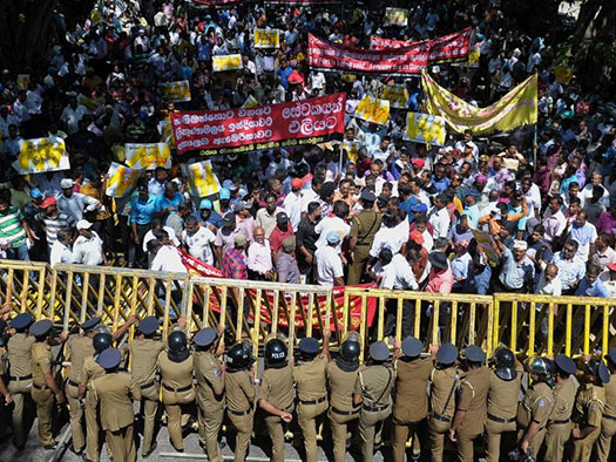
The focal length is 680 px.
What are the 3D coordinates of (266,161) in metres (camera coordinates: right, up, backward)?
(-0.80, 1.36, -13.29)

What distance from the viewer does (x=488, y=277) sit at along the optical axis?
10.1m

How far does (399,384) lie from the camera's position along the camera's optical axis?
7720mm

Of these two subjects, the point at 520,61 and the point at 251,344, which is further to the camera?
the point at 520,61

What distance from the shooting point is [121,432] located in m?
7.78

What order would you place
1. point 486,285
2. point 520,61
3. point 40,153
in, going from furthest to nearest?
point 520,61 → point 40,153 → point 486,285

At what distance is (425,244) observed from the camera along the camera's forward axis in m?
10.5

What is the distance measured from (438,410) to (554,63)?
1460 cm

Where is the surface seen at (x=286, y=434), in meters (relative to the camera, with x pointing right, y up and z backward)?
(-0.27, -2.54, -8.51)

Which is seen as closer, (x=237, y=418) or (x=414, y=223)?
(x=237, y=418)

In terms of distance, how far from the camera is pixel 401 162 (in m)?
13.4

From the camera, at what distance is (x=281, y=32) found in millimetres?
22233

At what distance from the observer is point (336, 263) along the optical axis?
32.4ft

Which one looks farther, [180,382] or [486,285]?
[486,285]

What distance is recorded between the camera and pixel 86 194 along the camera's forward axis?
1174 centimetres

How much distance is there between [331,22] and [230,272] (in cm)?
1636

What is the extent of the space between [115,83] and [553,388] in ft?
48.8

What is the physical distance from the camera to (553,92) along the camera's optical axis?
17849 mm

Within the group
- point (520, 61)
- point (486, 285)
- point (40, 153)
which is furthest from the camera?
point (520, 61)

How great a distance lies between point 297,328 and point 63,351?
11.0 ft

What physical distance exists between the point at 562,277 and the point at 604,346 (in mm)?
1361

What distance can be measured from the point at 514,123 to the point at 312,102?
5.33m

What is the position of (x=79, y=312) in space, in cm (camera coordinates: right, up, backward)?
(-358, -128, -1054)
